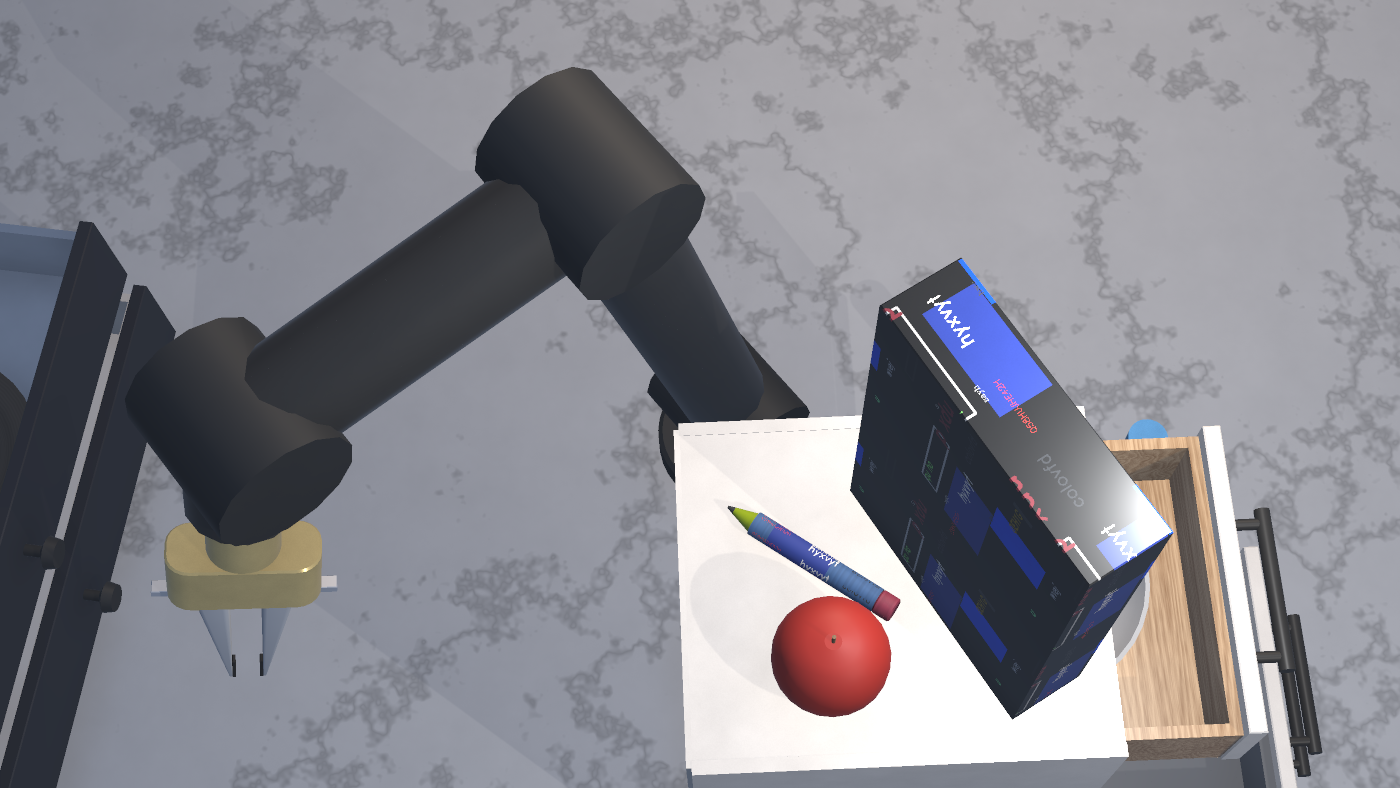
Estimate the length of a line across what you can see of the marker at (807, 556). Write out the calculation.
Actual size ≈ 12.8 cm
Opposite edges: (728, 507), (895, 611)
Size in pixels = √((895 - 728)² + (611 - 507)²) = 197 px
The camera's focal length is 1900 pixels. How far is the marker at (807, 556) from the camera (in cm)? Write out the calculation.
Distance = focal length × actual size / size in pixels = 1900 × 12.8 / 197 = 123.5 cm
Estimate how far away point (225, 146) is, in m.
1.91
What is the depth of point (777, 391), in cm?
164.2
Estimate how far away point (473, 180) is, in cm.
188.6
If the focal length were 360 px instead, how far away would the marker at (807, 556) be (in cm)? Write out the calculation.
Distance = focal length × actual size / size in pixels = 360 × 12.8 / 197 = 23.4 cm
